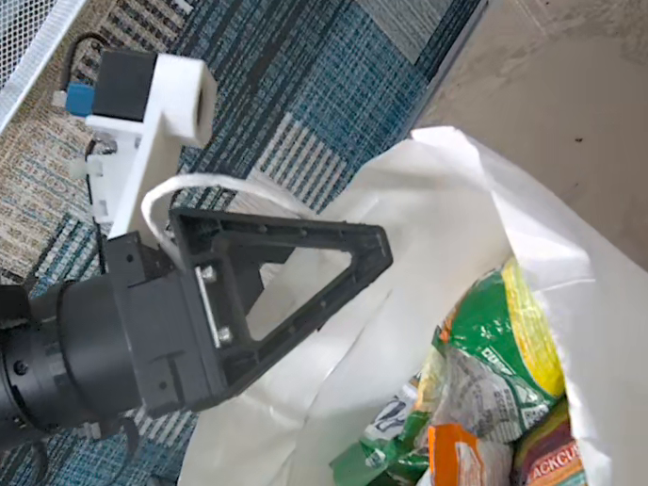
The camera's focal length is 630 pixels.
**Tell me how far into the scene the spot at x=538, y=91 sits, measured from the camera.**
0.603 meters

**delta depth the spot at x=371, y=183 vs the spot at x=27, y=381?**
0.039 meters

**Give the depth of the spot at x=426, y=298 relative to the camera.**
0.300 meters

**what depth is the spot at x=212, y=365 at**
0.223 meters

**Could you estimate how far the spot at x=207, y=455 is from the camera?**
0.290 meters

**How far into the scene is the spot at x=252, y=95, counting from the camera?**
0.705 meters

